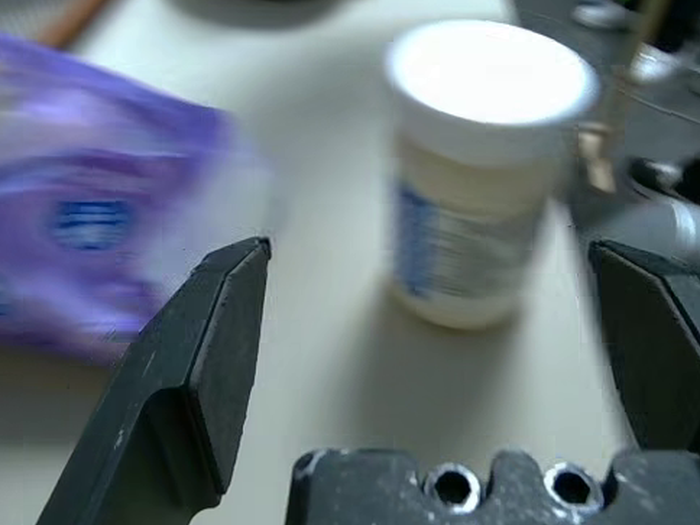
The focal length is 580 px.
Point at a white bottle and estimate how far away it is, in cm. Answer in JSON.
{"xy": [495, 96], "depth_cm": 17.5}
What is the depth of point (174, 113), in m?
0.22
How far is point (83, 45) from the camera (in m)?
0.40
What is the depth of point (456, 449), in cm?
20.1
